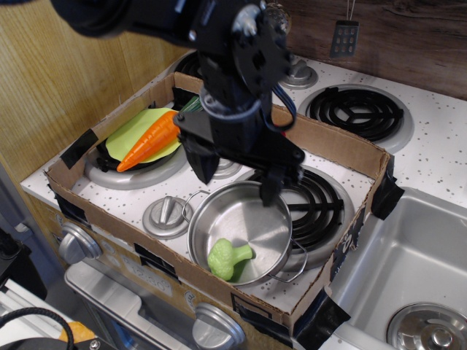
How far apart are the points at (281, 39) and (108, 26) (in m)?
0.120
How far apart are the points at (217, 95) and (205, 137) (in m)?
0.055
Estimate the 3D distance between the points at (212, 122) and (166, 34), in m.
0.109
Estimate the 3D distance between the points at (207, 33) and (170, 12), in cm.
2.1
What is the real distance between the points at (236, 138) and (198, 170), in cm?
7.1
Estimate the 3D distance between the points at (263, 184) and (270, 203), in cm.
2.9
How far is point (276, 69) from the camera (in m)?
0.257
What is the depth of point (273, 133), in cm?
31.6
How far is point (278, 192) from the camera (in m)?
0.327
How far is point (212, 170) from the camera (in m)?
0.376
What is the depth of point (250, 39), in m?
0.222
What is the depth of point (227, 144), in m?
0.309
